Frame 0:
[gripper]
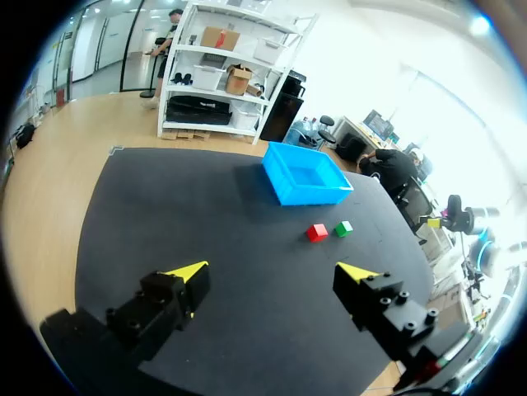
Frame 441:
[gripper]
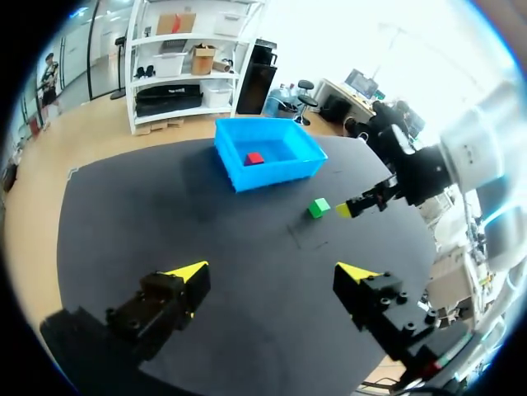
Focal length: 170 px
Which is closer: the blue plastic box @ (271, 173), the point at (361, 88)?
The blue plastic box @ (271, 173)
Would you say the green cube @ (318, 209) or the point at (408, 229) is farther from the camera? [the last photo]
The point at (408, 229)
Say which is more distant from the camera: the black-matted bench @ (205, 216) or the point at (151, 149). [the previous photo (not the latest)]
The point at (151, 149)
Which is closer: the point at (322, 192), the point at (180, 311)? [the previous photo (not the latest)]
The point at (180, 311)
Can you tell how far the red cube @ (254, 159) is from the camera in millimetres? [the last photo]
About 360 millimetres
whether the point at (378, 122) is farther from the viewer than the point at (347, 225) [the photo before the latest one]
Yes
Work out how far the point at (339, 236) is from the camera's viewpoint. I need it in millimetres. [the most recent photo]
About 354 millimetres
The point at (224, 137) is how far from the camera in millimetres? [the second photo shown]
About 318 millimetres
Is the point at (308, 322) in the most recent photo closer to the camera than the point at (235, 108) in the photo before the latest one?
Yes
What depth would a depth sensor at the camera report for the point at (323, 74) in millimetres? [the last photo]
About 2077 millimetres
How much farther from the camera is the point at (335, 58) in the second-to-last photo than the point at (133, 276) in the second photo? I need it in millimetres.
1490 millimetres
